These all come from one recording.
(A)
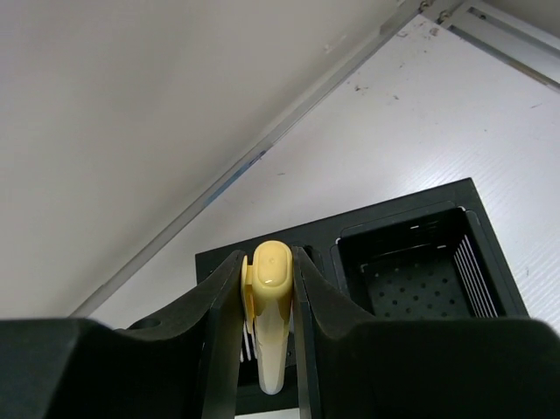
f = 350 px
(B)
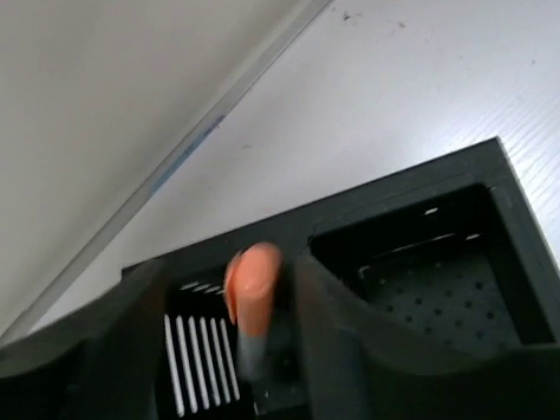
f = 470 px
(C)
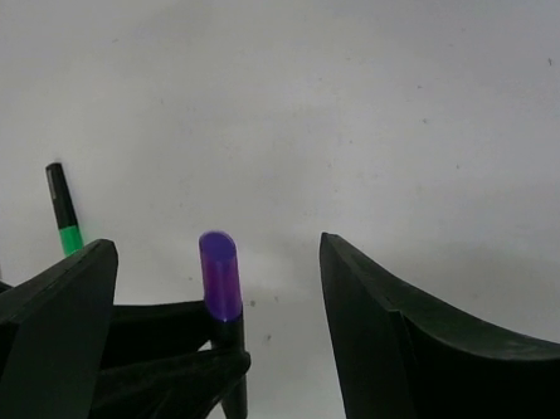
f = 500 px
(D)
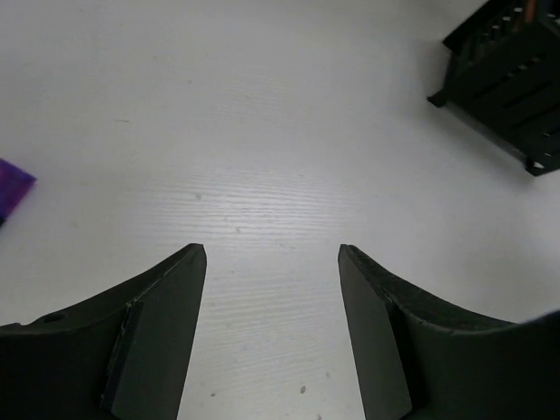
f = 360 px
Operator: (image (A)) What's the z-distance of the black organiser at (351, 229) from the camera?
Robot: Approx. 21.4cm
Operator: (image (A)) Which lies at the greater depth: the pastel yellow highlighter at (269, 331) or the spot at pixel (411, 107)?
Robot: The spot at pixel (411, 107)
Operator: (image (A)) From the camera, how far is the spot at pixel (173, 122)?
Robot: Approx. 33.5cm
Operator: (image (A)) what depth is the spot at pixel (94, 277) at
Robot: Approx. 43.0cm
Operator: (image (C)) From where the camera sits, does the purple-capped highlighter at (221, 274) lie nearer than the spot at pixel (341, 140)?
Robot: Yes
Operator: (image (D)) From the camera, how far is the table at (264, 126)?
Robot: Approx. 32.1cm
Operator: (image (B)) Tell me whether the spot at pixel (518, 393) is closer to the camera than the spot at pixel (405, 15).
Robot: Yes
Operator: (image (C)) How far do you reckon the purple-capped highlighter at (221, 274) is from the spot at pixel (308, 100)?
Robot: Approx. 13.5cm
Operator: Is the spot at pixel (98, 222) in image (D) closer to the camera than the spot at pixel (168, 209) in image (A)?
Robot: Yes
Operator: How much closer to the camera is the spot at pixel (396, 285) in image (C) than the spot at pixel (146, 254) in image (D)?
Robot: 15.3cm
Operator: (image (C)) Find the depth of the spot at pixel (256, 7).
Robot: Approx. 30.8cm
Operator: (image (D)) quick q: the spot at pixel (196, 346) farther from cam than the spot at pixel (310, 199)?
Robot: No
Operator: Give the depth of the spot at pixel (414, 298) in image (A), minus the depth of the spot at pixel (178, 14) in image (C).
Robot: -6.8cm
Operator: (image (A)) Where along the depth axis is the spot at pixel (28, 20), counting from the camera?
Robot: Approx. 21.5cm
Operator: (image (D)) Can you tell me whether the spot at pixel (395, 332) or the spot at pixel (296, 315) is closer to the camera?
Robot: The spot at pixel (395, 332)
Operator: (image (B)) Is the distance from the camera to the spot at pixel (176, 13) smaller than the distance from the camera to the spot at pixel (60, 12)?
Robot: No
